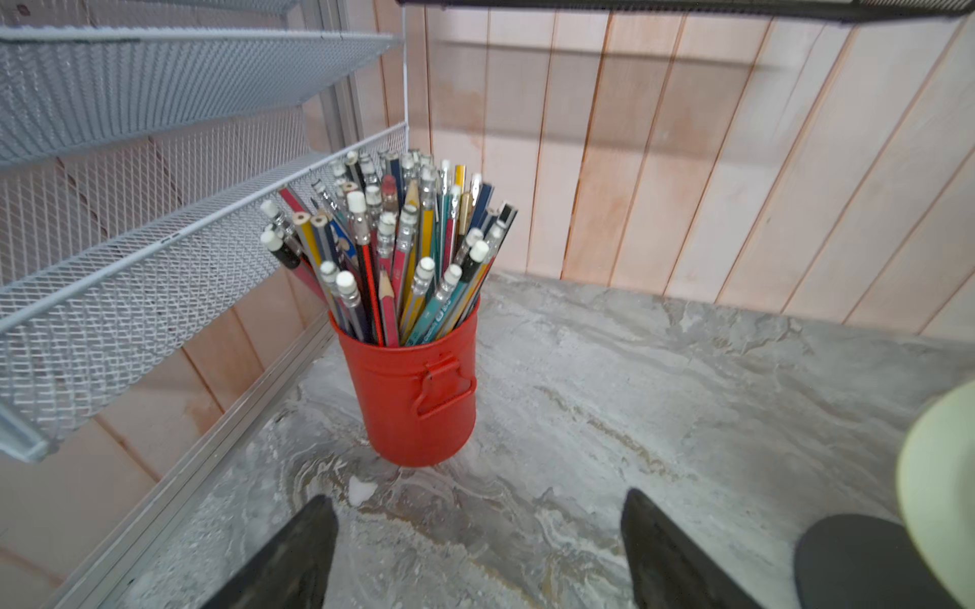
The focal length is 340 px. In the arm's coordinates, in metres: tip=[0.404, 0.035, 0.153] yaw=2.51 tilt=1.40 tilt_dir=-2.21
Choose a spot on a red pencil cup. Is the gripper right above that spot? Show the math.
Red pencil cup: pixel (416, 395)
Spot straight below the gripper: below the picture
Error right in the picture: about -0.037 m
Error up in the picture: about 0.089 m
Picture right, in the arm's axes = (cos(yaw), sin(yaw)) = (cos(2.51), sin(2.51)) = (-0.807, 0.590)
Picture up, in the arm's axes = (-sin(yaw), cos(yaw)) = (-0.590, -0.807)
Move = error right * picture right + error up * picture up = -0.037 * (-0.807, 0.590) + 0.089 * (-0.590, -0.807) = (-0.023, -0.094) m
Goal = tip + move = (0.404, 0.035) + (-0.023, -0.094) = (0.381, -0.059) m
Distance to move = sqrt((-0.023)^2 + (-0.094)^2) = 0.097 m
Lined up (within 0.02 m)? 0.097 >= 0.02, so no
